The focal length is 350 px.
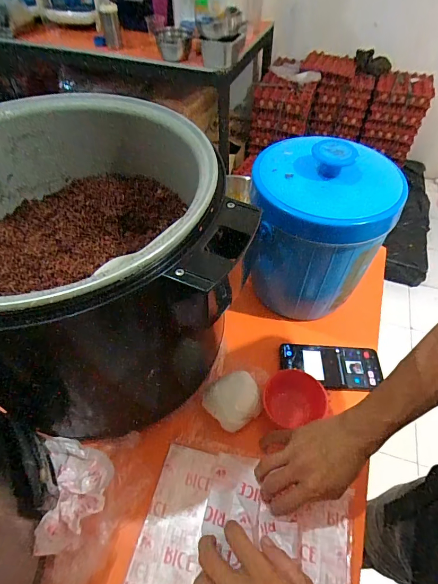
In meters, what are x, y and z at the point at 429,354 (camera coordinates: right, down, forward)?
(0.224, 0.067, 0.371)

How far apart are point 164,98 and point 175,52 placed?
401 millimetres

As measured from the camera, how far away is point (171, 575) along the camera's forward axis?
1.341 feet

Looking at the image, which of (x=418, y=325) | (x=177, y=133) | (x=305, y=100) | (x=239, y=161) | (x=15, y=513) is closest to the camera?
(x=15, y=513)

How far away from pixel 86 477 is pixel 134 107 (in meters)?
0.500

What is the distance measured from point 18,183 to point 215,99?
1.923 meters

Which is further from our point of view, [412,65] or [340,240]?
[412,65]

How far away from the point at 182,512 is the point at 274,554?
0.463 ft

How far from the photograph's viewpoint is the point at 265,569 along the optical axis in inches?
12.93

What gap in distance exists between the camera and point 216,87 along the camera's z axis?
6.692 feet

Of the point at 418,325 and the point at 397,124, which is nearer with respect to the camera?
the point at 418,325

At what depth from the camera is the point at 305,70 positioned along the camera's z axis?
2.106 m

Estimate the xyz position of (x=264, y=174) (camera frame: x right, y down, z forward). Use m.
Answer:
(0.066, -0.169, 0.499)

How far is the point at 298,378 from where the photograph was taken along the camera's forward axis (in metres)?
0.517

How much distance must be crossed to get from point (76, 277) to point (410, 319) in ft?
5.361

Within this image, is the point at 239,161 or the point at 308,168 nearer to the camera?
the point at 308,168

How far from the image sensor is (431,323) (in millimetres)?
1724

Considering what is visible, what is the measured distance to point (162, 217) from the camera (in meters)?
0.536

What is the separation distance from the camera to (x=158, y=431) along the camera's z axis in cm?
50.6

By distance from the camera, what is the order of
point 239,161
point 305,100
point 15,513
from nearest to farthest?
point 15,513 → point 305,100 → point 239,161

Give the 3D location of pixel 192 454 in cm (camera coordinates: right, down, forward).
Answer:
(-3.8, 23.0, 49.3)

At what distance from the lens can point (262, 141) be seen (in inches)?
86.74

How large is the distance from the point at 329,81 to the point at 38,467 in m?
2.343
